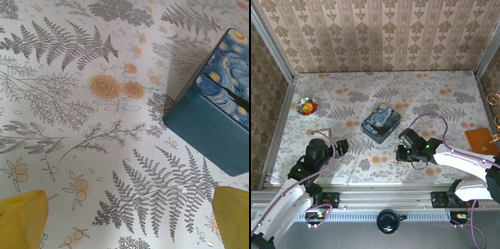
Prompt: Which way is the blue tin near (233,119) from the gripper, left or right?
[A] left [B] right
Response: B

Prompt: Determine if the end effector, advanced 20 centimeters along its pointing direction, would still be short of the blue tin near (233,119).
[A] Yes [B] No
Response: B

